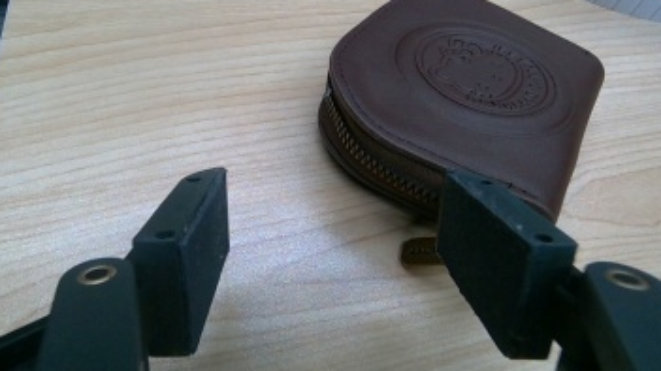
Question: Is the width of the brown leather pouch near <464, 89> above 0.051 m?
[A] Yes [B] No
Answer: [A] Yes

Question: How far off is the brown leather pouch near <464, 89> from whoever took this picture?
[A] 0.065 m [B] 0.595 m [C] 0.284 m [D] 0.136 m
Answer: [D] 0.136 m

